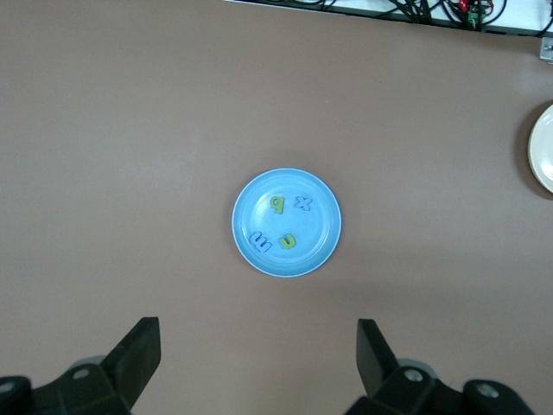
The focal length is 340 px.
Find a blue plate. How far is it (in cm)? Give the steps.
Location: (287, 220)
Edges: (286, 168), (286, 277)
Apparent size = 277 - 168 = 109 px
Physical size ≈ 20.0 cm
Depth = focal length * physical size / apparent size = 340 * 20.0 / 109 = 62.4 cm
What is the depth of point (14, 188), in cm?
62.2
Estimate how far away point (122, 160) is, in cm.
62.7
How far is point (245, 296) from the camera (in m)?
0.638
